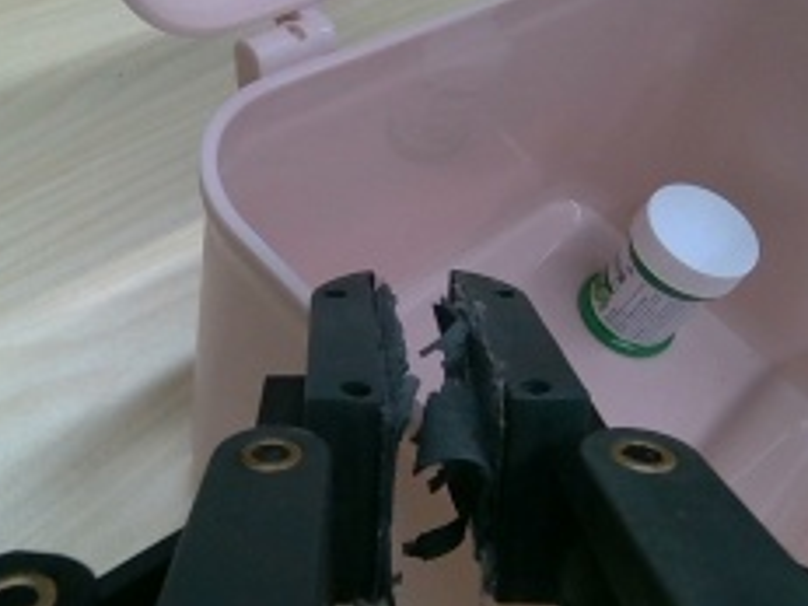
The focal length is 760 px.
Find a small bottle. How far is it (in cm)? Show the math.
Pixel: (690, 250)
Opposite edges: (599, 337), (730, 205)
Size in the image = √((730 − 599)² + (337 − 205)²) = 186 px
True size ≈ 6.4 cm
Distance from the camera = focal length × true size / size in the image = 760 × 6.4 / 186 = 26.2 cm
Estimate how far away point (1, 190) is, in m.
0.270
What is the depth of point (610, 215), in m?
0.316
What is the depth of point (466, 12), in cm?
17.5
